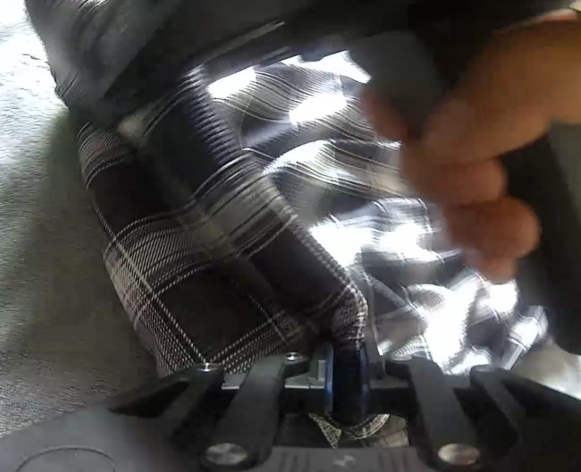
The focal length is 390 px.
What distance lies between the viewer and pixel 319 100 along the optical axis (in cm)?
23.5

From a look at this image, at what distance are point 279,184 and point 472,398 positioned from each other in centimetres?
14.0

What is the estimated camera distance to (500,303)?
0.236m

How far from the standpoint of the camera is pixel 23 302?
125 mm

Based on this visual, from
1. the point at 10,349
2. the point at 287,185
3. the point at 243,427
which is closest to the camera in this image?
the point at 243,427

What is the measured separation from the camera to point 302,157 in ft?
0.690

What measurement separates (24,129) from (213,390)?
14.7cm

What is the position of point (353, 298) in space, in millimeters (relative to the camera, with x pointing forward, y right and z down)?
(138, 22, 22)

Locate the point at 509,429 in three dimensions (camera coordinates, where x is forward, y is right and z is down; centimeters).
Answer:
(6.0, 4.1, 3.7)

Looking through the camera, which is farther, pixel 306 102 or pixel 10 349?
pixel 306 102

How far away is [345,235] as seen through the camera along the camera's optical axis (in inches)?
8.07

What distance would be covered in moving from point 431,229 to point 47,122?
0.746 feet

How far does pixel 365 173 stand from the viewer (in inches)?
9.15

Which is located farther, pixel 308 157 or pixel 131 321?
pixel 308 157

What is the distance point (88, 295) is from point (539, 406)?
15.3cm

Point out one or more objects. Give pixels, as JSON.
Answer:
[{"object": "dark plaid garment", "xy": [214, 255]}]

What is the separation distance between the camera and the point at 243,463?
0.191 ft

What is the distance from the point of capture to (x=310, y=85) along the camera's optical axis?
23.7 cm
